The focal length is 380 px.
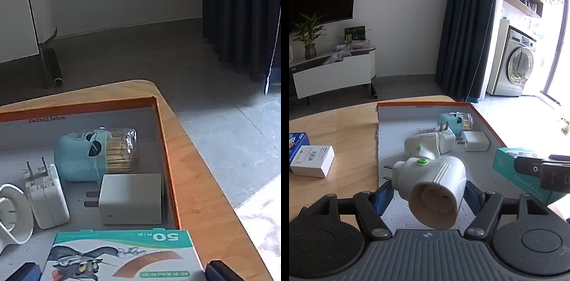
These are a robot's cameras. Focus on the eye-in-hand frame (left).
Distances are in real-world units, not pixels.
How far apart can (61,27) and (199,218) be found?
149.0 centimetres

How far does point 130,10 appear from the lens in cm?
165.9

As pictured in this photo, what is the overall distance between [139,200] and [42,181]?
0.251 ft

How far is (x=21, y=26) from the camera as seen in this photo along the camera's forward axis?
3.778 feet

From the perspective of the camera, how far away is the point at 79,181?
34.3 centimetres

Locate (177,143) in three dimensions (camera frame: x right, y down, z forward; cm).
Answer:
(3.8, 0.3, 39.6)

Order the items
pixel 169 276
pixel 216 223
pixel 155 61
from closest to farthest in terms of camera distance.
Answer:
pixel 169 276 < pixel 216 223 < pixel 155 61

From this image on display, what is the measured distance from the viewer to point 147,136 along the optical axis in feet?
1.281

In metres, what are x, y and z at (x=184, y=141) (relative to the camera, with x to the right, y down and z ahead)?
(0.046, 0.001, 0.397)

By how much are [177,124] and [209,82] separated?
38.04 inches

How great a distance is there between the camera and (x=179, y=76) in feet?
4.608

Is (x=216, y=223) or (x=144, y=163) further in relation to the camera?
(x=144, y=163)

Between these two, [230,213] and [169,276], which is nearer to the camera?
[169,276]

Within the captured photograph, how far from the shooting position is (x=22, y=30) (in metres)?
1.158

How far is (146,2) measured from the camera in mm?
1653

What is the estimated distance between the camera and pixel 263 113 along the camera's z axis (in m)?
1.167

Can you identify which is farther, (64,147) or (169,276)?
(64,147)

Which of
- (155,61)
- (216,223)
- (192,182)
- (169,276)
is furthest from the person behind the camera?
(155,61)

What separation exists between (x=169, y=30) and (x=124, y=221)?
1540mm

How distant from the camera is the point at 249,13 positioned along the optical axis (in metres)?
1.272

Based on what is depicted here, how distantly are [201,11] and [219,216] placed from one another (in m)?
1.585

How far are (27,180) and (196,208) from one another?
0.461 feet

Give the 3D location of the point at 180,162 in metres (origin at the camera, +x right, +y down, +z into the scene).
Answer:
(0.038, 0.021, 0.369)
